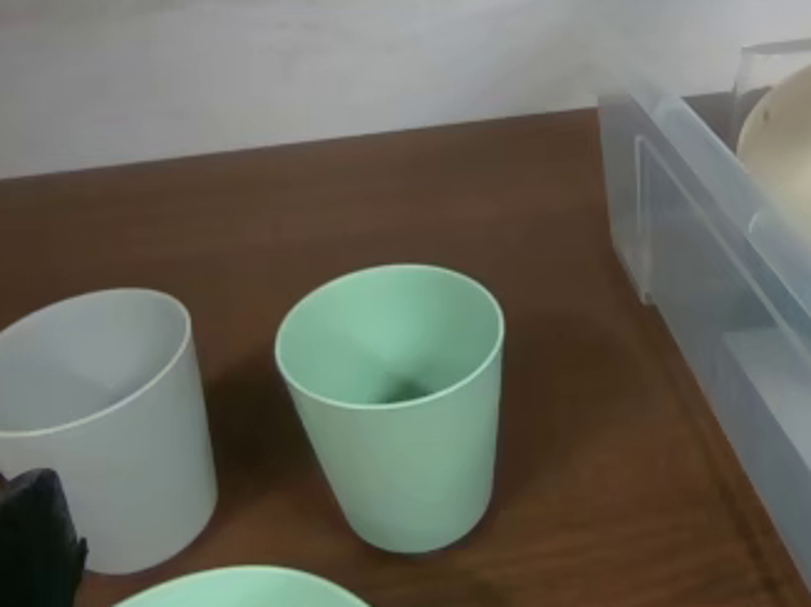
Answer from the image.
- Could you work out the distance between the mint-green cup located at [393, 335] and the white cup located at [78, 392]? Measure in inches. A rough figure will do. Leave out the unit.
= 5
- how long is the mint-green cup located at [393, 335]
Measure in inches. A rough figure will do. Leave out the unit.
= 4
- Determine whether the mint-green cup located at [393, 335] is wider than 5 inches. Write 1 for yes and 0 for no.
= 0
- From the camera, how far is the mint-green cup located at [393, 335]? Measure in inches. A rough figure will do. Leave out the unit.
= 12
